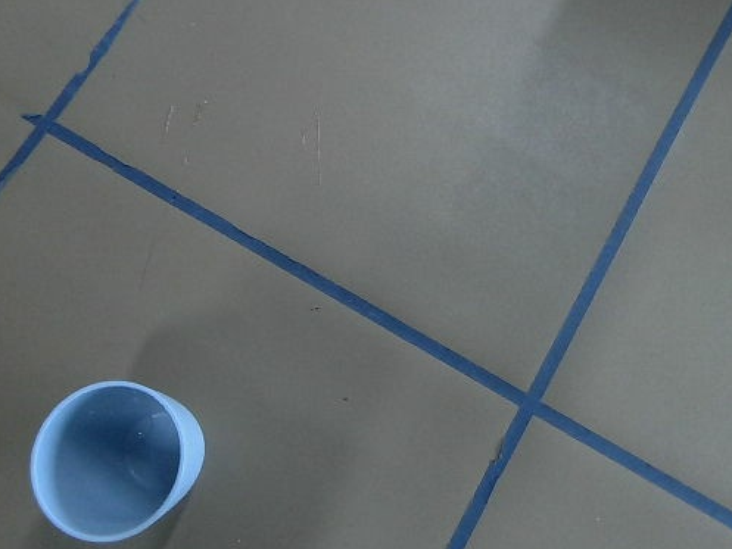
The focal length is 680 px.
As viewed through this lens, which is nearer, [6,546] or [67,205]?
[6,546]

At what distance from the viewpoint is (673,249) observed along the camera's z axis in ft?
1.581

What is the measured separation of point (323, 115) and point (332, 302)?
14.0 centimetres

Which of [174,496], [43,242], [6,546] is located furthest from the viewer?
[43,242]

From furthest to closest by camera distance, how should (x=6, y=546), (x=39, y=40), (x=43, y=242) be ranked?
1. (x=39, y=40)
2. (x=43, y=242)
3. (x=6, y=546)

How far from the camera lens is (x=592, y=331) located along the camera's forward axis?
1.540ft

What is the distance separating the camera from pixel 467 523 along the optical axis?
1.454 feet

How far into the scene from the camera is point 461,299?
0.473 m

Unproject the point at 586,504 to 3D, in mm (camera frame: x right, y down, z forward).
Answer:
(144, 149, 447)

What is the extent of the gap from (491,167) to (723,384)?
21.8 centimetres

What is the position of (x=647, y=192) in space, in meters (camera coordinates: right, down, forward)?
(0.204, -0.060, 0.491)

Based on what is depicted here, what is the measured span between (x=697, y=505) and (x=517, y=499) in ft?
0.387

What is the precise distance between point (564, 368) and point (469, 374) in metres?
0.066

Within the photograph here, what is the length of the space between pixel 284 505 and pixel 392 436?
8.2 centimetres

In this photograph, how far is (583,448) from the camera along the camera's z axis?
1.489ft

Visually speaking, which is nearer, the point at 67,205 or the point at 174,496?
the point at 174,496

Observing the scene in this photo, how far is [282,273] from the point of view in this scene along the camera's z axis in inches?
18.68

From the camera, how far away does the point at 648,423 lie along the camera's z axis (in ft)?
1.501

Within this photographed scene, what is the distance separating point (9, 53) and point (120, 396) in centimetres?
28.3

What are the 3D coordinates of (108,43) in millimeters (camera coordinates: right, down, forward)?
(-194, -174, 508)

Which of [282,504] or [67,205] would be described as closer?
[282,504]

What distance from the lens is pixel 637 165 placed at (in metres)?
0.494

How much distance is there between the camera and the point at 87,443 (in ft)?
1.375
